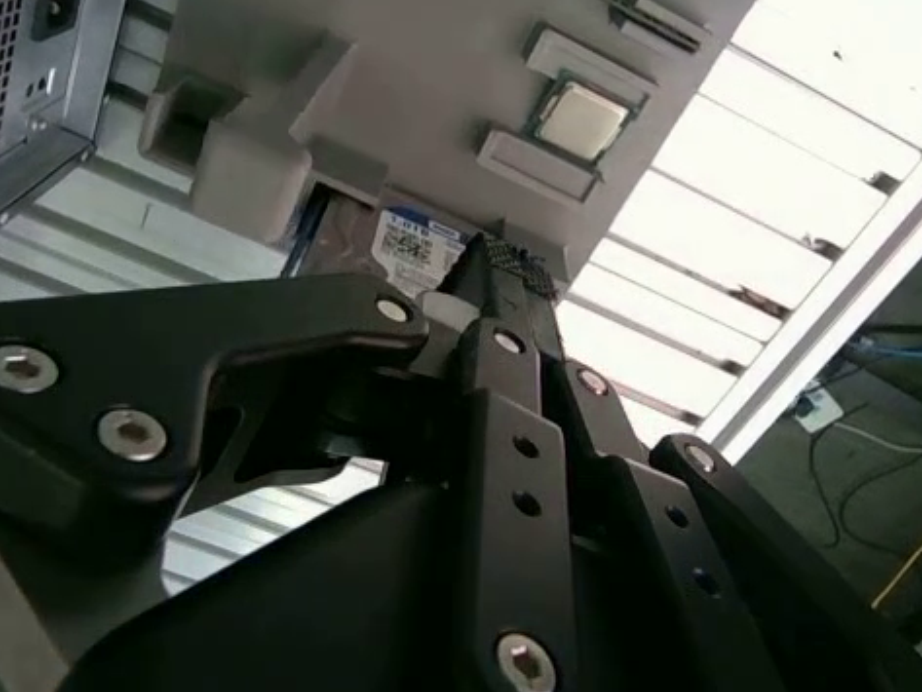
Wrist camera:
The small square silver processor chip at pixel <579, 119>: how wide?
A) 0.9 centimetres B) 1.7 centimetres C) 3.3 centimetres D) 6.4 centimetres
C)
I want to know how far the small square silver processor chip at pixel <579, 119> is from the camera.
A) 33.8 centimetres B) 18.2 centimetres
A)
